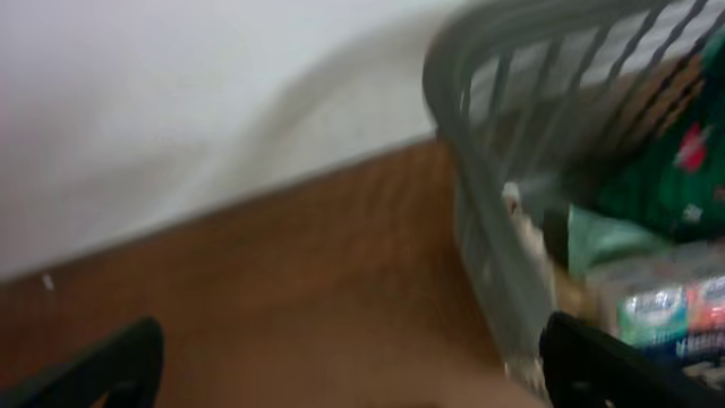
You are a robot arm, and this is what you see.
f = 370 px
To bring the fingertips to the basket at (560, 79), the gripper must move 15.5 centimeters to the right, 3.4 centimeters up and 23.1 centimeters forward.
